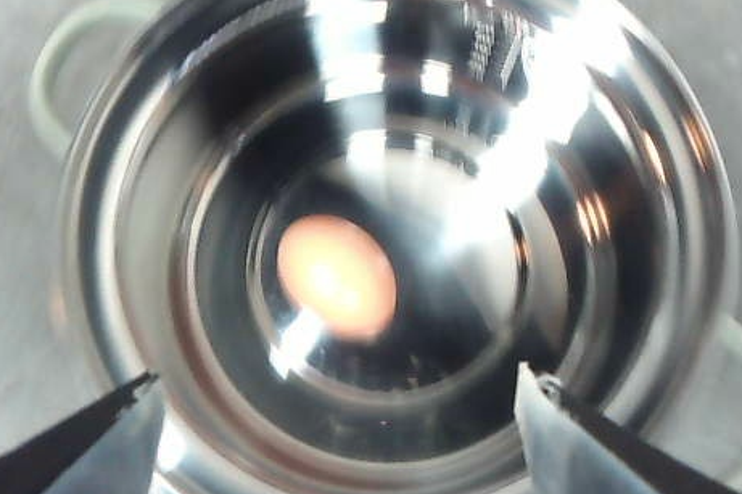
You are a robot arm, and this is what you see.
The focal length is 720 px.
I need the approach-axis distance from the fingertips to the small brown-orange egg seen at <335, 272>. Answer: Approximately 20.3 centimetres.
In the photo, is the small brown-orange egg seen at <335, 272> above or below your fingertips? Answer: Above.
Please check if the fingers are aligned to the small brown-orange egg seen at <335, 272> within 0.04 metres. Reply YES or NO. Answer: NO.
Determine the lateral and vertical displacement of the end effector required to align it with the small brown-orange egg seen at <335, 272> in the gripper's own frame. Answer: Left: 0.8 centimetres, down: 6.3 centimetres.
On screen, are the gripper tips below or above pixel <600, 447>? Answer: Above.
